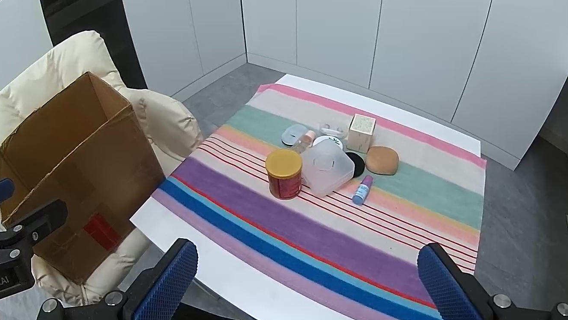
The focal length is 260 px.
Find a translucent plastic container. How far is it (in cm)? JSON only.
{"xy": [327, 168], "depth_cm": 42.8}
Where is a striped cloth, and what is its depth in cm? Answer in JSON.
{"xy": [351, 257], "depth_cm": 35.9}
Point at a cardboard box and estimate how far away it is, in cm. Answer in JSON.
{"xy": [83, 150], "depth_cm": 27.6}
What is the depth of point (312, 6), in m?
1.180
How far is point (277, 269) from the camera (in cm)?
34.6
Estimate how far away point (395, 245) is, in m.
0.370
